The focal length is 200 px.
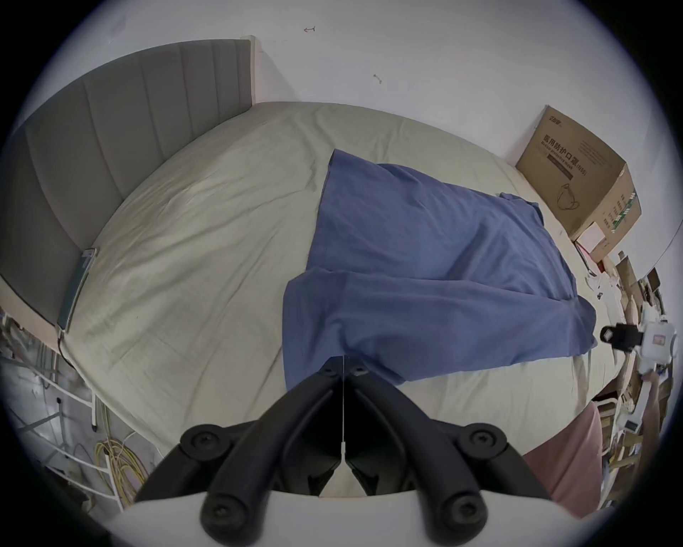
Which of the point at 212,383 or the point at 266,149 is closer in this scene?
the point at 212,383

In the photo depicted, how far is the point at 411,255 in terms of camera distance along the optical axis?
0.804 ft

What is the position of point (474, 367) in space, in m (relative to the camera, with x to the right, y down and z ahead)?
(0.146, 0.102, 0.176)

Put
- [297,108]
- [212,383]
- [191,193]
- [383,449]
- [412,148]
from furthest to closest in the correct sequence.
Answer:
[297,108] > [412,148] > [191,193] > [212,383] > [383,449]

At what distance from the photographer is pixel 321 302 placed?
7.59 inches

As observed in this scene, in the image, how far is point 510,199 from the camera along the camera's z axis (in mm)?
416

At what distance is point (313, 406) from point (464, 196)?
1.441 ft

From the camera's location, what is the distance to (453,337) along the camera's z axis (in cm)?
18.5

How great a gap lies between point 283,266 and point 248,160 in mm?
281

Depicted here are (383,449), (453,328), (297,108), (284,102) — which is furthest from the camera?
(284,102)

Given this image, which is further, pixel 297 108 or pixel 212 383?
pixel 297 108

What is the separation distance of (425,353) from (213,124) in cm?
86.4

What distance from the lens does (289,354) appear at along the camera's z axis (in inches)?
6.46

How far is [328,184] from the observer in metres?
0.304

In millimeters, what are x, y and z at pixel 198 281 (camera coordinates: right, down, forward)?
(-159, 8, 189)

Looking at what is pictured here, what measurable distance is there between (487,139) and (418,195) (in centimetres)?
98.2

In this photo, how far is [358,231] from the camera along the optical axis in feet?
0.837

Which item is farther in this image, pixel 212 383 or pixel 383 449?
pixel 212 383

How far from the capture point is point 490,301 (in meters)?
0.212

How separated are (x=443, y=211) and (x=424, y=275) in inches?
5.89

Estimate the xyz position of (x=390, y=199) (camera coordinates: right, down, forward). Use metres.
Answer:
(0.078, -0.118, 0.301)

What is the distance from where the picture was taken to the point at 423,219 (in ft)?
0.942

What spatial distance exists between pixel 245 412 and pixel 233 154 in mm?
463
